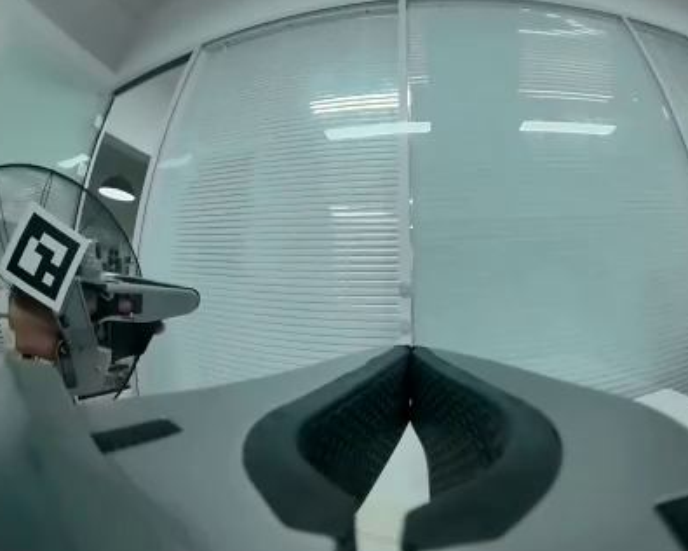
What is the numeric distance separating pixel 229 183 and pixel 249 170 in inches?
3.77

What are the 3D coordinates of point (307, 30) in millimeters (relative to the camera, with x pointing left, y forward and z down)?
(233, 862, -1025)

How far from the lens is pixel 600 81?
45.1 centimetres

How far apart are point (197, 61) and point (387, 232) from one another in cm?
137.2

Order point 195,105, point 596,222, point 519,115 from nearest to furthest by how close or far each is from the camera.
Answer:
point 596,222 < point 519,115 < point 195,105

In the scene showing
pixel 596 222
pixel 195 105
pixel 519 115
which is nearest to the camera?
pixel 596 222

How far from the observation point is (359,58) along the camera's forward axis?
77.0cm

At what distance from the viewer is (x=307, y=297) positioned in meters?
0.790

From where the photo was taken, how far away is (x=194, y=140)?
1002mm

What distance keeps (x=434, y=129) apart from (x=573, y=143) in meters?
0.445

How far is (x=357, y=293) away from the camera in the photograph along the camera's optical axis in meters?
0.739

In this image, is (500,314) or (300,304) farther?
(300,304)

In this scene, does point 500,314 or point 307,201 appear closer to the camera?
point 500,314

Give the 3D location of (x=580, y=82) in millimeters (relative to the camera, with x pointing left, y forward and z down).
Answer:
(-767, 482, -625)

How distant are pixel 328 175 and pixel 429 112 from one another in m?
0.375

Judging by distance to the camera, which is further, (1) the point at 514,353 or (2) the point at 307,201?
(2) the point at 307,201

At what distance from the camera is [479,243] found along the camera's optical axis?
0.621m

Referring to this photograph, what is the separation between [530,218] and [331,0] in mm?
1265

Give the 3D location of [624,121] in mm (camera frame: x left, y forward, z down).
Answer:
(-889, 433, -466)

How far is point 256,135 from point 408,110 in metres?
0.557

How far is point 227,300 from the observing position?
2.900 ft

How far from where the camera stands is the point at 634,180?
0.440m

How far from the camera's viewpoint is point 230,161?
36.15 inches
